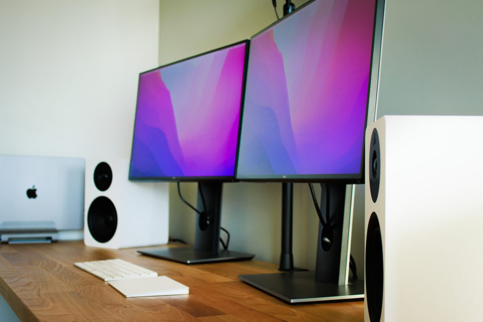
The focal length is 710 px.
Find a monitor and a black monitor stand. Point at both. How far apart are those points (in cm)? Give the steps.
Monitor: pixel (193, 137), depth ≈ 180.9 cm
Black monitor stand: pixel (325, 263), depth ≈ 138.3 cm
Difference across the image ≈ 38.9 cm
Depth difference = 180.9 - 138.3 = 42.6 cm
Straight-line distance = sqrt(difference across the image^2 + depth difference^2) = sqrt(38.9^2 + 42.6^2) = 57.7 cm
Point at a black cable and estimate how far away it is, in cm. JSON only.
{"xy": [317, 204], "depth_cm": 143.4}
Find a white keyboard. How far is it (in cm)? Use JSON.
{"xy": [114, 269], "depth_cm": 154.8}
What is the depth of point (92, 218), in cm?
210.9
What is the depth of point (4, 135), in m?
2.21
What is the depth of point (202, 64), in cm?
182.0
